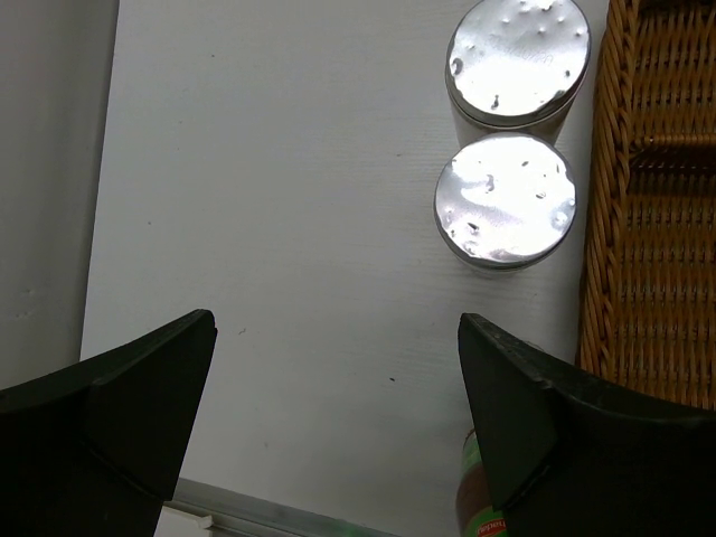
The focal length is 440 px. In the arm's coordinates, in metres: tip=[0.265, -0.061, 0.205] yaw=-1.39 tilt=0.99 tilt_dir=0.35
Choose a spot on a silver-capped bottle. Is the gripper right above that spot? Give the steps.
Silver-capped bottle: at (518, 53)
Spot straight below the gripper: (409, 316)
Error right in the image ≈ 0.068 m
Error up in the image ≈ 0.111 m
Image right, in the arm's axes = (cos(yaw), sin(yaw)) = (cos(-1.39), sin(-1.39)) = (0.180, -0.984)
Image up, in the arm's axes = (-sin(yaw), cos(yaw)) = (0.984, 0.180)
Move = error right * image right + error up * image up = 0.068 * (0.180, -0.984) + 0.111 * (0.984, 0.180) = (0.121, -0.047) m
Target = tip + move = (0.265, -0.061) + (0.121, -0.047) = (0.386, -0.108) m
Distance to move = sqrt(0.121^2 + (-0.047)^2) = 0.130 m
Lined up (within 0.02 m)? 0.130 >= 0.02, so no
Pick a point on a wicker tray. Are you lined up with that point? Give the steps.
Wicker tray: at (647, 327)
Spot straight below the gripper: (409, 316)
Error right in the image ≈ 0.159 m
Error up in the image ≈ -0.008 m
Image right, in the arm's axes = (cos(yaw), sin(yaw)) = (cos(-1.39), sin(-1.39)) = (0.180, -0.984)
Image up, in the arm's axes = (-sin(yaw), cos(yaw)) = (0.984, 0.180)
Move = error right * image right + error up * image up = 0.159 * (0.180, -0.984) + (-0.008) * (0.984, 0.180) = (0.021, -0.158) m
Target = tip + move = (0.265, -0.061) + (0.021, -0.158) = (0.286, -0.219) m
Distance to move = sqrt(0.021^2 + (-0.158)^2) = 0.159 m
Lined up (within 0.02 m)? 0.159 >= 0.02, so no
